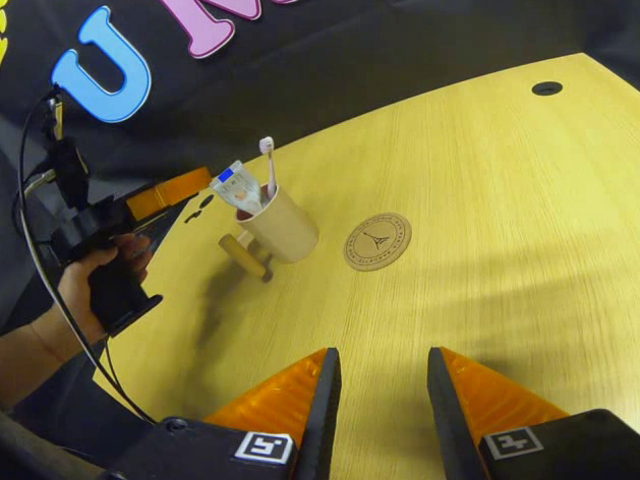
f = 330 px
Operator: Find the distance between the round coaster near x=377, y=241 and the camera. Report lengths in cm. No need to be exact.
Robot: It's 39 cm away.
Operator: Quick one: depth of the toothpaste tube near x=238, y=188, in cm? No need to be exact.
Robot: Its depth is about 40 cm.
Operator: Where along the depth axis is the wooden desktop near x=537, y=242, counting from the camera, in cm? No need to be exact.
Robot: 26 cm from the camera.
Operator: Can you tell me whether the surface at x=524, y=413 or the cream cup near x=285, y=228 is closer to the camera?
Robot: The surface at x=524, y=413 is closer.
